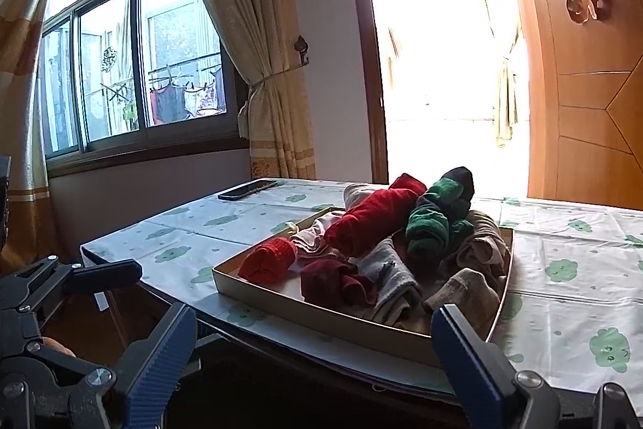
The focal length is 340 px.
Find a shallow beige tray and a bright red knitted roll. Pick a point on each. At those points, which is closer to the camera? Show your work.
Shallow beige tray: pixel (282, 299), depth ≈ 32.2 cm
Bright red knitted roll: pixel (385, 210), depth ≈ 39.2 cm
Depths: 32.2 < 39.2
Closer: shallow beige tray
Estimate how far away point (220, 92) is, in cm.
150.7
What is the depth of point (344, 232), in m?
0.379
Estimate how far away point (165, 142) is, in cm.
153.8
